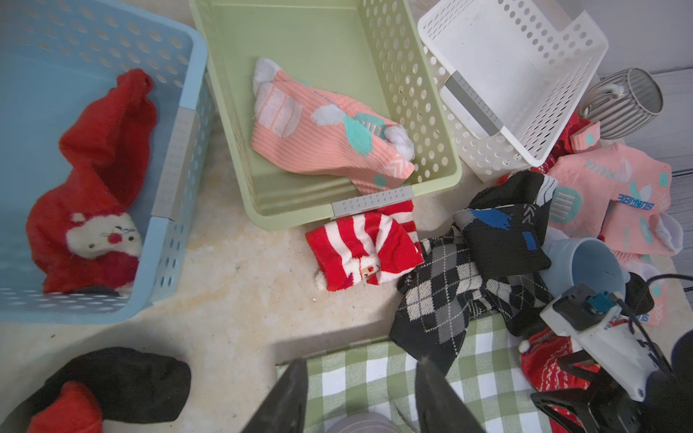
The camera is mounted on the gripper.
Q: How far are the pincers' tips from the fuzzy red sock located at (85, 241)?
[a] 0.11 meters
[b] 0.22 meters
[c] 0.06 meters
A: b
Q: Distance and direction, both horizontal and vertical, from the gripper's aim to the green-and-white checked cloth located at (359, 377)?
[a] right 0.00 meters / down 0.15 meters
[b] right 0.00 meters / up 0.15 meters
A: a
Q: Give me the side offset to the blue basket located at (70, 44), measured from the fingertips.
[a] right 0.24 meters
[b] left 0.24 meters
A: b
